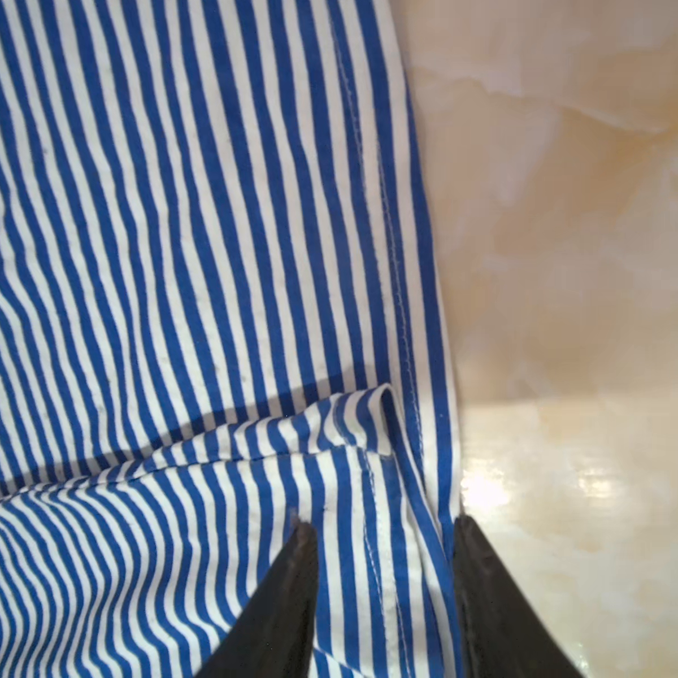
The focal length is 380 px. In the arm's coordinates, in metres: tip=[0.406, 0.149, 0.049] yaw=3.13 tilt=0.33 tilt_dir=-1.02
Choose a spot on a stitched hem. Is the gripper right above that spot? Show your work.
Stitched hem: at (402, 293)
Going straight down, the gripper lands at: (408, 473)
Gap right in the image: about -0.003 m
Gap up in the image: about 0.057 m
Image right, in the arm's axes = (cos(yaw), sin(yaw)) = (cos(3.13), sin(3.13)) = (-1.000, 0.012)
Image up, in the arm's axes = (-sin(yaw), cos(yaw)) = (-0.012, -1.000)
Move = gap right * image right + gap up * image up = -0.003 * (-1.000, 0.012) + 0.057 * (-0.012, -1.000) = (0.002, -0.057) m
Target = tip + move = (0.406, 0.149) + (0.002, -0.057) = (0.408, 0.092) m
Length of the move = sqrt(0.002^2 + (-0.057)^2) = 0.057 m
Lined up (within 0.02 m)? 0.057 >= 0.02, so no
